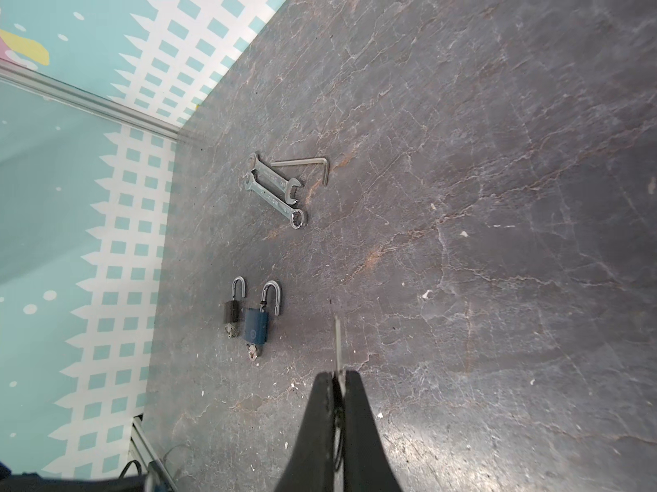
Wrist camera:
The spot at column 349, row 201 — depth? Answer: It's about 262 millimetres away.
Which has more distance from the camera: the bent hex key at pixel column 310, row 161 or the spot at column 199, row 50? Answer: The spot at column 199, row 50 sits farther back.
Please determine how far apart the bent hex key at pixel column 310, row 161 and the spot at column 584, row 177 are. Answer: Roughly 234 millimetres in a straight line.
Please tell me the depth of the spot at column 17, row 80 as seen from the camera. Answer: Around 623 millimetres.
Give me the depth of the spot at column 584, row 177. Answer: 139 millimetres.
How far is it from the spot at column 17, row 80 over to the spot at column 199, row 50? Answer: Around 431 millimetres, point to point.
Judging by depth only, is the spot at column 158, row 296 nearer to the viewer than the spot at column 306, row 444? Write 1 for yes and 0 for no. Answer: 0
